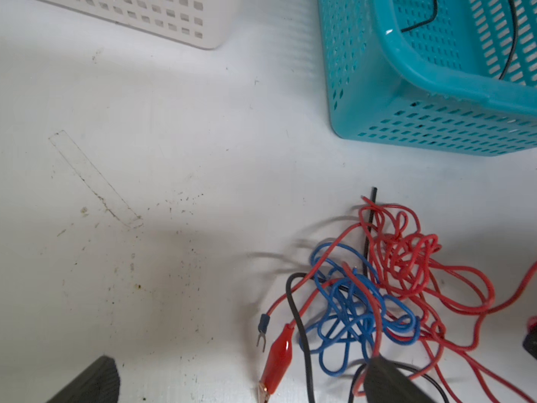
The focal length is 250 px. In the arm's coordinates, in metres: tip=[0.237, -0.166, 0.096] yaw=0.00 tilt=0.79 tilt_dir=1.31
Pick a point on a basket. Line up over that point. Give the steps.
Basket: at (194, 22)
Where the gripper would land: (211, 341)
Gap right in the image ~ -0.026 m
Gap up in the image ~ 0.219 m
Image right, in the arm's axes = (cos(yaw), sin(yaw)) = (cos(0.00), sin(0.00)) = (1.000, 0.000)
Image up, in the arm's axes = (-sin(yaw), cos(yaw)) = (0.000, 1.000)
Move = gap right * image right + gap up * image up = -0.026 * (1.000, 0.000) + 0.219 * (0.000, 1.000) = (-0.026, 0.219) m
Target = tip + move = (0.237, -0.166) + (-0.026, 0.219) = (0.211, 0.053) m
Length of the move = sqrt((-0.026)**2 + 0.219**2) = 0.221 m
Lined up already (within 0.02 m)? 0.221 >= 0.02, so no
